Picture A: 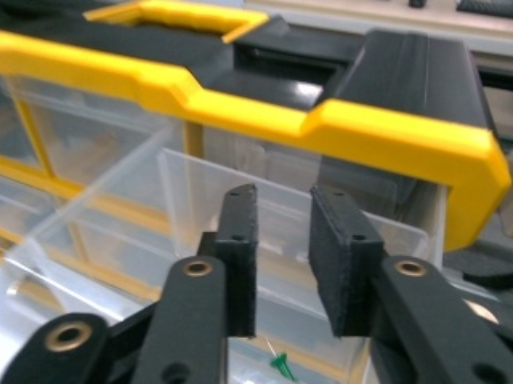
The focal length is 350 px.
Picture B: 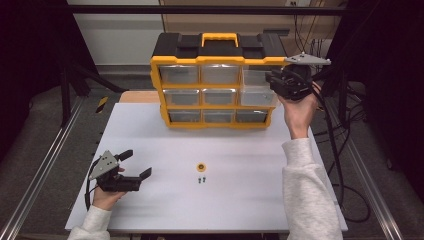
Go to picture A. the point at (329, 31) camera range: 46.6 in
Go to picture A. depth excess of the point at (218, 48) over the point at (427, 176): 2.3 in
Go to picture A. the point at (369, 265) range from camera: 3.0 in
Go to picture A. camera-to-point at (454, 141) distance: 4.8 in
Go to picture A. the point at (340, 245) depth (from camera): 3.0 in
